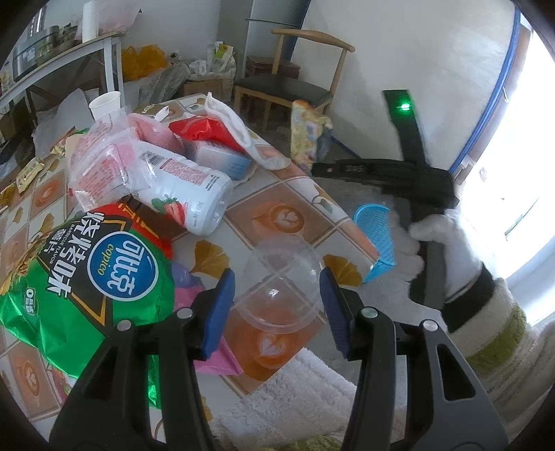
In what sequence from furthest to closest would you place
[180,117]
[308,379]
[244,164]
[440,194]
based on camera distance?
[180,117] > [244,164] > [308,379] > [440,194]

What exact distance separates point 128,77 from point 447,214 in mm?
1835

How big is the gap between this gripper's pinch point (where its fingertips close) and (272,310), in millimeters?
68

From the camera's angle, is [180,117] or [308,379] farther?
[180,117]

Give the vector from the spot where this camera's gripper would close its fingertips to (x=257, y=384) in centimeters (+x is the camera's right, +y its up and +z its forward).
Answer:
(-1.7, -9.7, 0.4)

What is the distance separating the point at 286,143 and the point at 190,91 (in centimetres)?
75.7

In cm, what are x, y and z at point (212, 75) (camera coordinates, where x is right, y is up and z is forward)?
(-46.8, 102.9, 118.9)

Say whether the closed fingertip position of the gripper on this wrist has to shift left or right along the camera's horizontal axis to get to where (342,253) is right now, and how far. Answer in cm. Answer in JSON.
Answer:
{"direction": "right", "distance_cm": 7.2}

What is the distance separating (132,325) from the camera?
60 mm

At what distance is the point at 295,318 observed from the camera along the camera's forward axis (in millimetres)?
178

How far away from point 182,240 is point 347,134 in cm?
136.7

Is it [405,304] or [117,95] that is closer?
[117,95]

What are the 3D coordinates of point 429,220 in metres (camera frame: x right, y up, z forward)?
(0.134, 0.001, 0.156)

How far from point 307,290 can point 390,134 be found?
3.982ft

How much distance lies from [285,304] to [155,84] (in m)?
1.520

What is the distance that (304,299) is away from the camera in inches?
7.52

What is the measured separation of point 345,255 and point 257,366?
15.0 centimetres

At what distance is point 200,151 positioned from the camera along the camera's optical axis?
8.45 inches

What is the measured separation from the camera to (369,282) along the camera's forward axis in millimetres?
751

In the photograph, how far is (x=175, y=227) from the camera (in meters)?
0.217

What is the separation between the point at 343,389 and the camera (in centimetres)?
17.9

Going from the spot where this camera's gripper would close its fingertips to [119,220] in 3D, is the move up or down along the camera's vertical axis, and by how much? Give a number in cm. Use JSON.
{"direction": "up", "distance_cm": 3.6}

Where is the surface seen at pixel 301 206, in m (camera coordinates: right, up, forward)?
(0.028, 0.019, 0.269)

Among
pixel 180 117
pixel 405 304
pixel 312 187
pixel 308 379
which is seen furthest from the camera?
pixel 405 304

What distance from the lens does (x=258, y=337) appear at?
0.532 ft

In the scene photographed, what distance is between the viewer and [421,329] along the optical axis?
0.062 metres
